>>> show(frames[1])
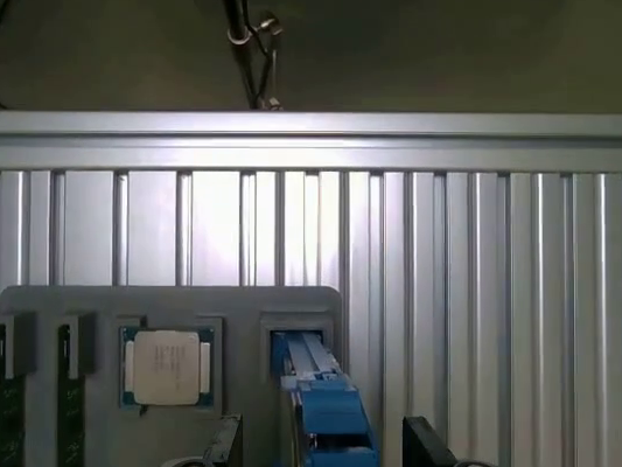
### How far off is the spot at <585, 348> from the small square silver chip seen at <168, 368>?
~10.0 inches

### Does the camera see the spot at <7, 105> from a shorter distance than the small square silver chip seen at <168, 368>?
Nope

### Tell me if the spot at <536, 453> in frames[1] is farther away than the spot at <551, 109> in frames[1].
Nope

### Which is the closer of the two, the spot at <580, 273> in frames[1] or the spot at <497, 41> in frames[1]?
The spot at <580, 273> in frames[1]

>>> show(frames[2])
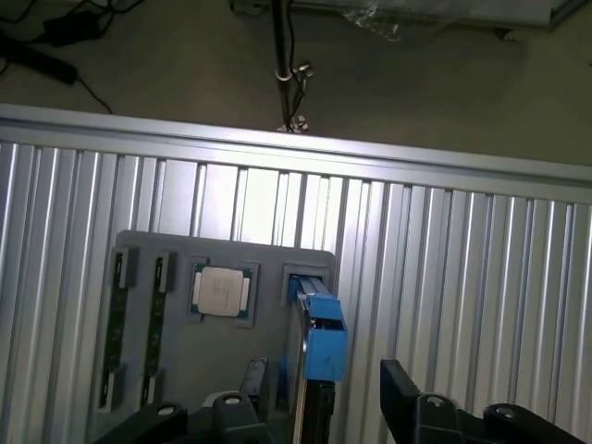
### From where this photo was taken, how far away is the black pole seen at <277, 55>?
~17.9 inches

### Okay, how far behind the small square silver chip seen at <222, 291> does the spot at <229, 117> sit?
~33.9 inches

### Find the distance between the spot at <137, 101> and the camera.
~46.3 inches

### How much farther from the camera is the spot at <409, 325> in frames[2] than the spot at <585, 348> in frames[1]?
2.1 inches

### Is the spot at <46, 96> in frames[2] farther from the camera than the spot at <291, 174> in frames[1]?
Yep

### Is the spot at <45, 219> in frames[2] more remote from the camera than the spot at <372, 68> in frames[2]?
Nope

